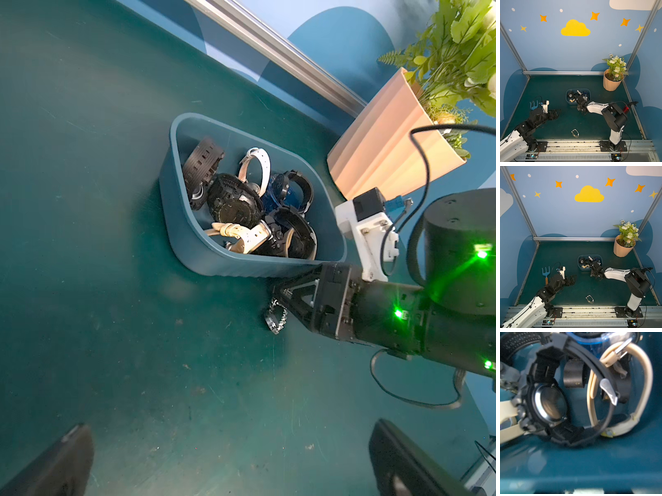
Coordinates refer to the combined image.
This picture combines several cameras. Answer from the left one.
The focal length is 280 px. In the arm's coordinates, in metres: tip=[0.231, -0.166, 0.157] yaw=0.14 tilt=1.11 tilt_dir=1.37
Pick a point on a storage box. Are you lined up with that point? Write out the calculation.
Storage box: at (183, 240)
Spot straight below the gripper: (117, 426)
Gap right in the image ≈ 0.022 m
Gap up in the image ≈ 0.140 m
Image right, in the arm's axes = (cos(yaw), sin(yaw)) = (cos(0.14), sin(0.14)) = (0.990, 0.140)
Image up, in the arm's axes = (-sin(yaw), cos(yaw)) = (-0.140, 0.990)
Move = gap right · image right + gap up · image up = 0.022 · (0.990, 0.140) + 0.140 · (-0.140, 0.990) = (0.002, 0.142) m
Goal = tip + move = (0.231, -0.166) + (0.002, 0.142) = (0.233, -0.024) m
Length of the move = √(0.002² + 0.142²) = 0.142 m
Lined up (within 0.02 m)? 0.142 ≥ 0.02, so no
